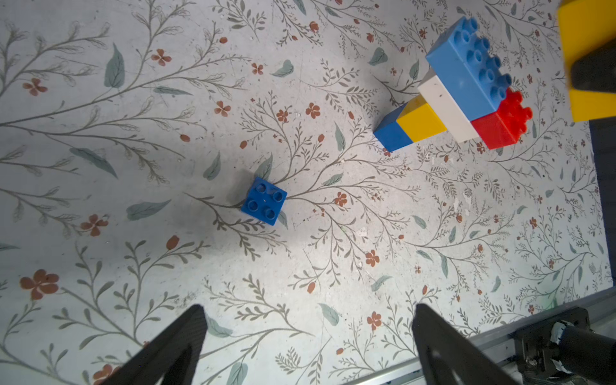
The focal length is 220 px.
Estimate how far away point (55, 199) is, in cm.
15.7
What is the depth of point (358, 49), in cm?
26.5
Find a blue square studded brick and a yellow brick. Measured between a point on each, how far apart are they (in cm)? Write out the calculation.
Blue square studded brick: pixel (266, 197), depth ≈ 19.1 cm
Yellow brick: pixel (418, 119), depth ≈ 20.8 cm
Offset across the image ≈ 16.0 cm
Depth offset = 20.8 - 19.1 = 1.7 cm
Total distance = √(offset across the image² + depth offset²) = √(16.0² + 1.7²) = 16.1 cm
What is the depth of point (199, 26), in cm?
20.2
